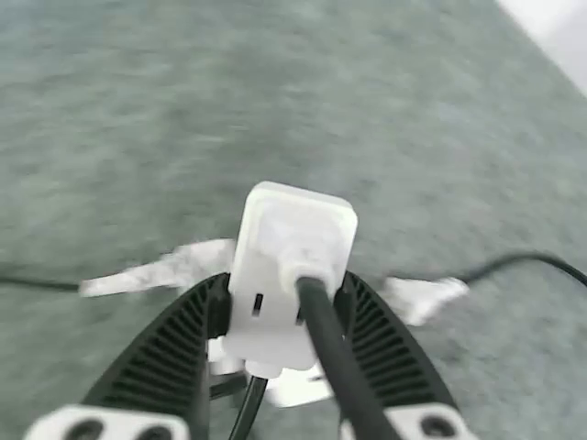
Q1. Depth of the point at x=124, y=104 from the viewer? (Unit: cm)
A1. roughly 21.8 cm

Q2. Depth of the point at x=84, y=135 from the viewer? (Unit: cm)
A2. roughly 21.0 cm

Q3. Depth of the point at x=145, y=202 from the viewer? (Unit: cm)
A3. roughly 20.8 cm

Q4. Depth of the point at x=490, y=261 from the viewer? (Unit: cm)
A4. roughly 23.7 cm

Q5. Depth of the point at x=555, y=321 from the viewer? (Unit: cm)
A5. roughly 23.6 cm

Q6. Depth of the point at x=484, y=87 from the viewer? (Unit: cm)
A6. roughly 26.5 cm

